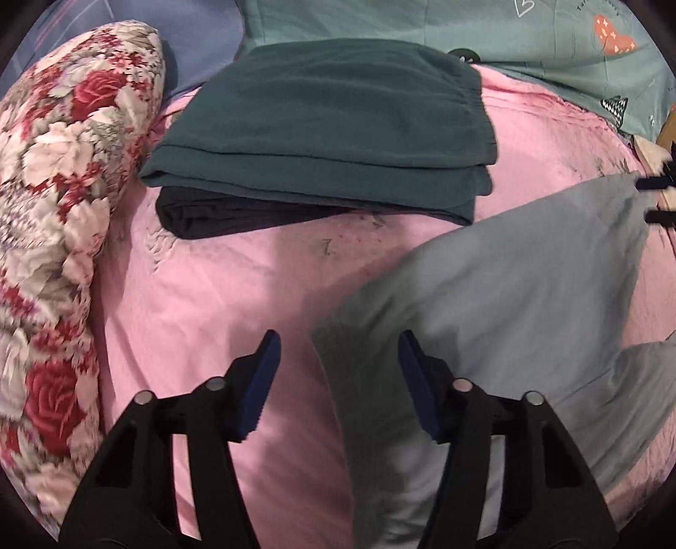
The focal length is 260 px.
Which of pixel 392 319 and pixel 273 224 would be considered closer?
pixel 392 319

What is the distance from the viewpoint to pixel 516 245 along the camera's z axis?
175 mm

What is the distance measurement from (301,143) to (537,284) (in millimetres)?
200

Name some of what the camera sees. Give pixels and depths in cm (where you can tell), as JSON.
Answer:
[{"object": "grey pants", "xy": [527, 295], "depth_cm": 15.9}, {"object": "folded dark garment", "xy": [203, 215], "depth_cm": 16.0}, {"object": "teal blanket", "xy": [549, 50]}, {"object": "folded teal garment", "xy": [330, 139], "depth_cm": 13.7}, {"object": "floral quilt roll", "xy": [63, 210]}, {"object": "pink sheet", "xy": [203, 304], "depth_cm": 16.2}]

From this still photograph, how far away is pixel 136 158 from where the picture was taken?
208 mm

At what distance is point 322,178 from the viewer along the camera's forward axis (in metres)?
0.140

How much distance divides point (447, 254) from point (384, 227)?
0.048 metres

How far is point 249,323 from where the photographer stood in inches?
6.21

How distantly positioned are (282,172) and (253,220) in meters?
0.049

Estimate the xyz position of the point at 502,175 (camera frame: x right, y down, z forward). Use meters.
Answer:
(0.159, -0.090, 0.204)

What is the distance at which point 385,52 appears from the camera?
14.3 cm

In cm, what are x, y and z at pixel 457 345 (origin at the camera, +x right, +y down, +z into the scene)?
(7.4, 4.7, 14.3)

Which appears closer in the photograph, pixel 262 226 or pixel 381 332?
pixel 381 332

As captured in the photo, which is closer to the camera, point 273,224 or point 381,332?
point 381,332

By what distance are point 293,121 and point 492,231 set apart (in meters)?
0.167

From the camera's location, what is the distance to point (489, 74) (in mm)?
235

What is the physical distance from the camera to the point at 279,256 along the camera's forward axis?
175 millimetres

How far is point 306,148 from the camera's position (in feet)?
0.447
